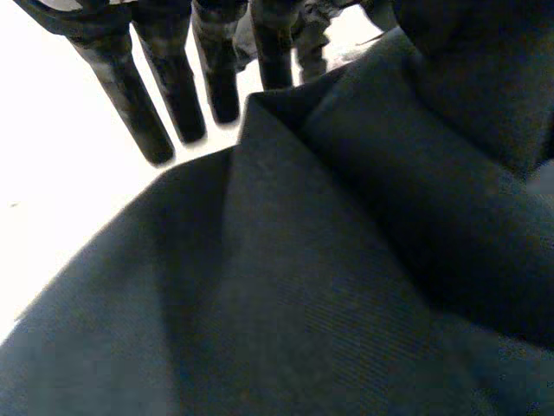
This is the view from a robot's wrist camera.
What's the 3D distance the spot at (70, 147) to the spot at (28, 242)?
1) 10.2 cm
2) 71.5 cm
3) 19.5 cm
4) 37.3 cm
3
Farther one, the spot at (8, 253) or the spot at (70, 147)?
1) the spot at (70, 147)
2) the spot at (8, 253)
1
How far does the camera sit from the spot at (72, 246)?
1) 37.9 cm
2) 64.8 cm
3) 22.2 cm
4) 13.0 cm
2
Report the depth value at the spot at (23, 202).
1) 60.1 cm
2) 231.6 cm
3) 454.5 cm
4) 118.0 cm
1
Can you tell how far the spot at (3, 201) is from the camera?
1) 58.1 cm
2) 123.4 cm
1
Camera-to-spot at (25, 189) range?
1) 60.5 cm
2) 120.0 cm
1
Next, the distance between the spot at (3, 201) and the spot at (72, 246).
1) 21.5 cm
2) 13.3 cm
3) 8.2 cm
2
